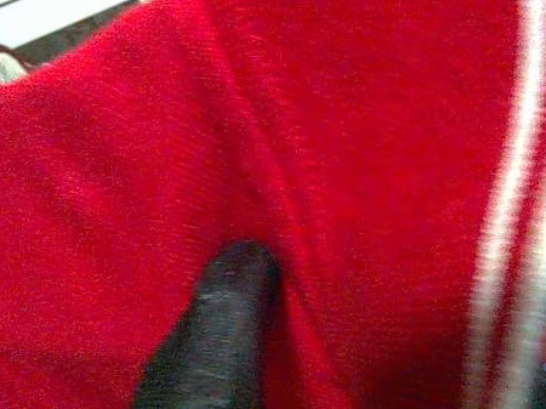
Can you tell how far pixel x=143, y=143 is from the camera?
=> About 3.8 inches.
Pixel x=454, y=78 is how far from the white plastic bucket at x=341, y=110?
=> No white plastic bucket in view.
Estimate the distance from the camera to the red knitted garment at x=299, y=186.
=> About 3.4 inches.
